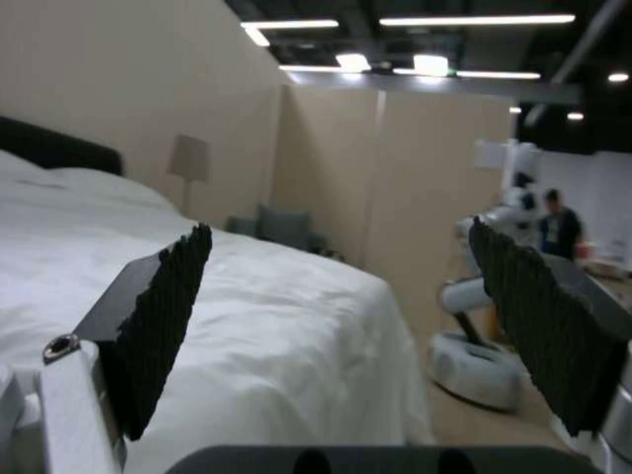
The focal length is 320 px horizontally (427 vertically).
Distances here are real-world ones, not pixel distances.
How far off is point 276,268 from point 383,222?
2.452 metres

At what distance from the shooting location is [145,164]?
2267mm

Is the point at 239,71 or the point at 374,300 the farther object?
the point at 239,71

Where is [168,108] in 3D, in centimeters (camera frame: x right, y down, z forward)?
(-112.4, -71.3, 239.8)

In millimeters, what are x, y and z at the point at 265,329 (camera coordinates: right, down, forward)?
(-91, 127, 566)

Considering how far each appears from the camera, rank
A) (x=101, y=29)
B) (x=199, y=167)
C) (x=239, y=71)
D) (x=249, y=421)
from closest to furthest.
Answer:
(x=249, y=421) < (x=101, y=29) < (x=199, y=167) < (x=239, y=71)

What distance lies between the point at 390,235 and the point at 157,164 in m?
2.250

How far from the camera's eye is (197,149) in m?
2.389

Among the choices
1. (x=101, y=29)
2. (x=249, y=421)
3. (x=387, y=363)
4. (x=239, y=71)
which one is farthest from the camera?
(x=239, y=71)

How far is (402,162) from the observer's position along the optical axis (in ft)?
11.106

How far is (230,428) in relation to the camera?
34.8 centimetres

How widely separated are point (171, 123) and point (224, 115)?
1.977 ft

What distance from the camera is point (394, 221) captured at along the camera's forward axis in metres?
3.380

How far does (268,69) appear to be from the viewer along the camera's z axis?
351.0 centimetres

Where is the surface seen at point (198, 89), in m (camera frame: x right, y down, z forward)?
(-0.987, -0.902, 2.649)

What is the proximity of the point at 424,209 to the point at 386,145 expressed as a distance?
65.9 cm

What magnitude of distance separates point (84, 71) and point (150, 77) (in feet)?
1.457

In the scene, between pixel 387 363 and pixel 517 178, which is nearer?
pixel 387 363

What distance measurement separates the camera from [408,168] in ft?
11.031

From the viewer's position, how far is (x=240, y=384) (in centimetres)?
39.8

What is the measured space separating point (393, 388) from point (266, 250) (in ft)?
2.324

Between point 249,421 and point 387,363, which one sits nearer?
point 249,421

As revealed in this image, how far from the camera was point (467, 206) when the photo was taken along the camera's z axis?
3.176 metres
